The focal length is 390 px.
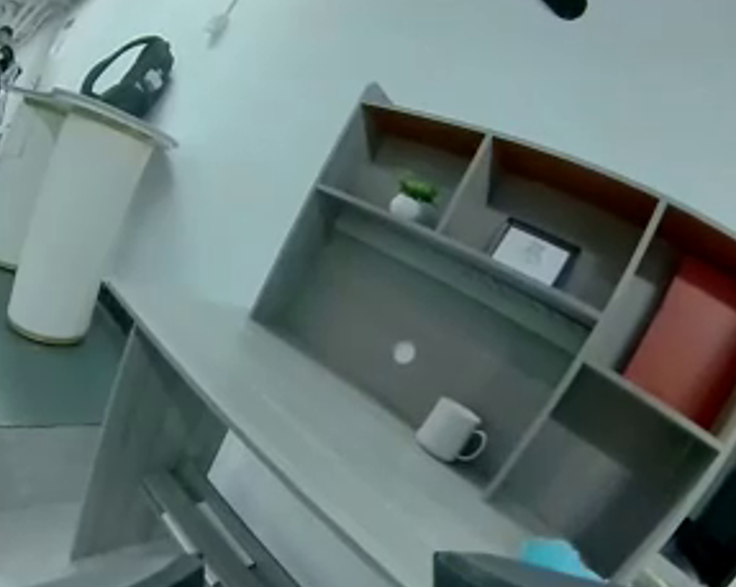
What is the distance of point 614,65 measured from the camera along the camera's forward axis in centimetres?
74.4

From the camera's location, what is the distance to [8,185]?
1269 mm

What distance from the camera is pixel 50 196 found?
3.191 ft

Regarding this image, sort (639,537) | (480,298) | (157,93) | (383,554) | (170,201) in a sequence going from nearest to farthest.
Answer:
(383,554) < (639,537) < (480,298) < (170,201) < (157,93)

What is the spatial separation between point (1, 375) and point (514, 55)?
1541mm

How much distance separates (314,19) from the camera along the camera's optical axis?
1.221 metres

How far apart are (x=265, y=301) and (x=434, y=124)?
1.736ft

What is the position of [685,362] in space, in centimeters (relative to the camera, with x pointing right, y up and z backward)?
(52.8, -9.3, -54.5)

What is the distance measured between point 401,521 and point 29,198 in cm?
188.7

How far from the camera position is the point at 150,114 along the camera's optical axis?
1645 millimetres

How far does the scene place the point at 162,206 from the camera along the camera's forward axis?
141.7cm

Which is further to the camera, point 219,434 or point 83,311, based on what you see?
point 83,311

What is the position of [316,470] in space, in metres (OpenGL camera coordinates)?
(-0.056, -0.197, -0.397)

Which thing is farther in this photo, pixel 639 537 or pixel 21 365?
pixel 21 365

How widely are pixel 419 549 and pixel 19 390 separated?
3.496ft

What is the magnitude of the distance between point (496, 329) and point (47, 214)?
129.8 cm

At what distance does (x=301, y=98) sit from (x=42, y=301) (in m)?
1.045

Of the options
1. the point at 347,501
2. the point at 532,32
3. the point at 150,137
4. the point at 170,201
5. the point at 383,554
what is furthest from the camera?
the point at 170,201

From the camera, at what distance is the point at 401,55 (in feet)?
3.317

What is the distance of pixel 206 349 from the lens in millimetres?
562

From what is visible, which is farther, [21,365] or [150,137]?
[150,137]

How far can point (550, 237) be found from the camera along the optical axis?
2.376 ft

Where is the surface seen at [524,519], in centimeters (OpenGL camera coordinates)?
(28.0, -37.8, -57.5)
